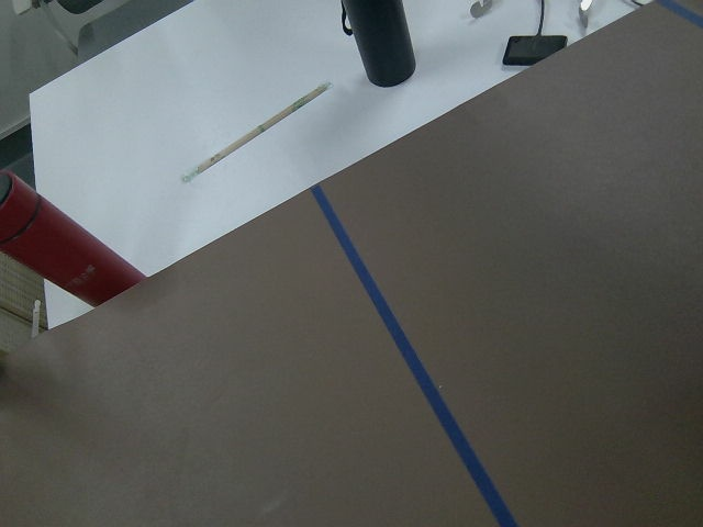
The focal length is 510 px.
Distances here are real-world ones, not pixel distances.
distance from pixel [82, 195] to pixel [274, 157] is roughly 318 mm
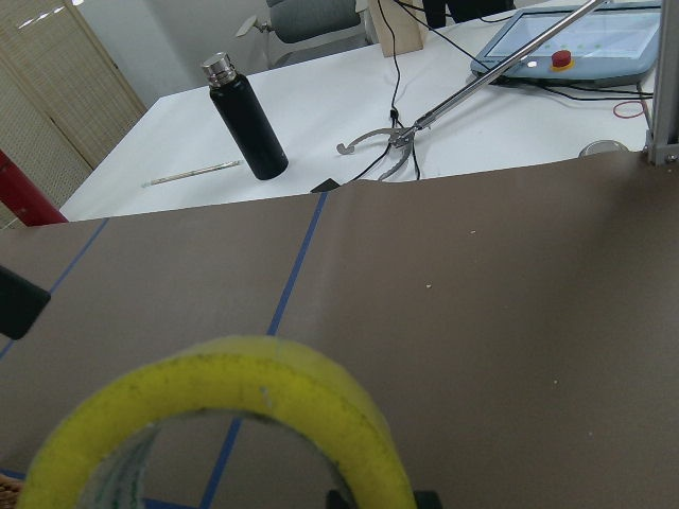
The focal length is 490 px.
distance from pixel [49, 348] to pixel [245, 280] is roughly 278 mm
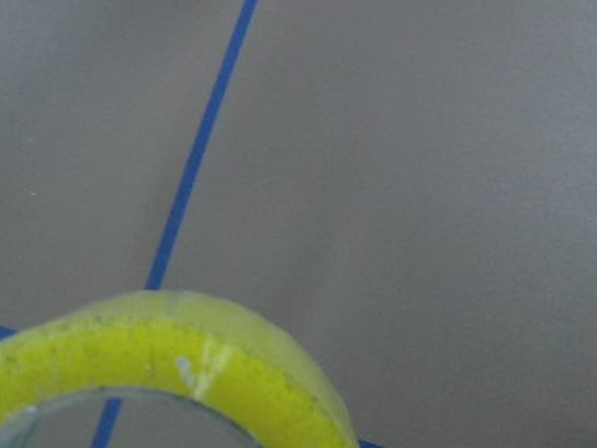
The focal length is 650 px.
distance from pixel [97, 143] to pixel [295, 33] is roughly 167 mm
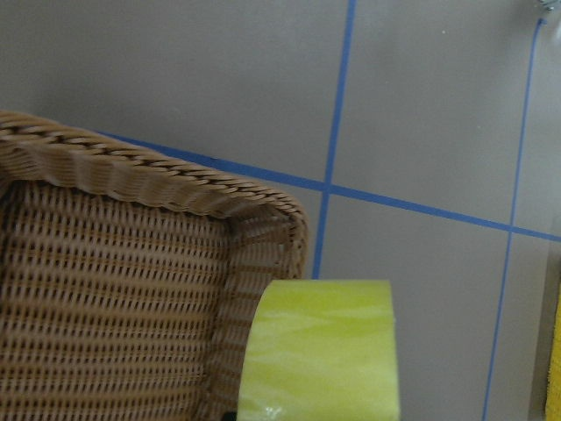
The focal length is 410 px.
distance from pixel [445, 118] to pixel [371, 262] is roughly 218 mm
